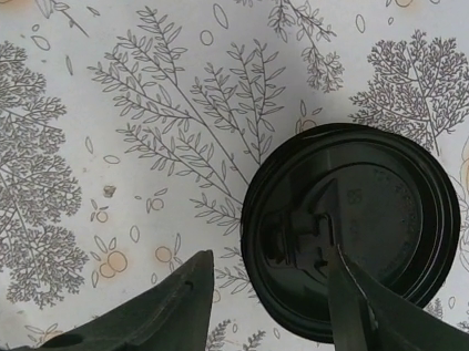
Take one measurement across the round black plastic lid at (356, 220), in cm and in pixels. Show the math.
Physical span ≈ 9.3 cm
Opposite edges: (245, 264), (451, 184)
Span in pixels = sqrt((451 - 245)^2 + (264 - 184)^2) = 221 px
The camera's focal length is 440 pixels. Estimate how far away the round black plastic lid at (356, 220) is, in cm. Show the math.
Distance = focal length * physical span / span in pixels = 440 * 9.3 / 221 = 18.5 cm
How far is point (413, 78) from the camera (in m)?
0.204
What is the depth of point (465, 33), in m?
0.200
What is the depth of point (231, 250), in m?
0.223
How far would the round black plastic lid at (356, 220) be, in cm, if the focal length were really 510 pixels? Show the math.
Distance = focal length * physical span / span in pixels = 510 * 9.3 / 221 = 21.5 cm
